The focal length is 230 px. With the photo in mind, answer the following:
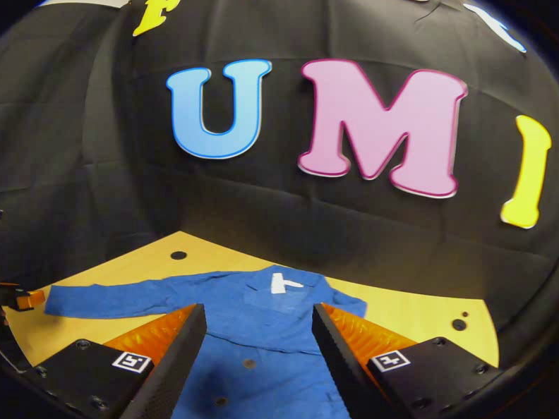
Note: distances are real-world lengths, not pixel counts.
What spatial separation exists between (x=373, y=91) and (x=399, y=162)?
0.19 meters

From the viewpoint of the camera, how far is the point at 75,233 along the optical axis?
68.0cm

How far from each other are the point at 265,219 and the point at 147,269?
396 mm

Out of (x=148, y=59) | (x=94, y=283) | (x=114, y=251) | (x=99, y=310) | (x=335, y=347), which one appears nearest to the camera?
(x=335, y=347)

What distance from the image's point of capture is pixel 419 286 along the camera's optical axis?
538 millimetres

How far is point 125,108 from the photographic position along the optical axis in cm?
69.4

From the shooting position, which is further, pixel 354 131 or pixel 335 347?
pixel 354 131

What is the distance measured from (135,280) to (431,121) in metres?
0.88

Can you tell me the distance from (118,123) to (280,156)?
0.76 m

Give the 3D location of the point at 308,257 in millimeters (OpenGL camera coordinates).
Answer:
(87, -159, -644)

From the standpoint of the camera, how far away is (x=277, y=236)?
65.6cm

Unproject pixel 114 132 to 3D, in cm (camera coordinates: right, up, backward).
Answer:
(-69.8, 38.3, -73.1)

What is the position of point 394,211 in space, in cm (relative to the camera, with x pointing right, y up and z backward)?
(28.0, -0.5, -49.9)

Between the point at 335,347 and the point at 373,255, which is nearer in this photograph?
the point at 335,347

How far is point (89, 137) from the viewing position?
25.85 inches

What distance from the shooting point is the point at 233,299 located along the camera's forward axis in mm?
506

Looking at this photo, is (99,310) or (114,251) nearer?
(99,310)

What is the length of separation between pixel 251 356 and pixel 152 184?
76.1cm

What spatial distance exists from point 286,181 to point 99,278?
62.4cm

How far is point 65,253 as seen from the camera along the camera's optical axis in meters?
0.65

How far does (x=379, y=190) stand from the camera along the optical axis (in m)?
0.50

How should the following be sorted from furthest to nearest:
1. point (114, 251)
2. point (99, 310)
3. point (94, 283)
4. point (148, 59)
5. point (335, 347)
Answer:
point (114, 251) > point (148, 59) > point (94, 283) > point (99, 310) > point (335, 347)

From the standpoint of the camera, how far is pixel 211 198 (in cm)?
69.6
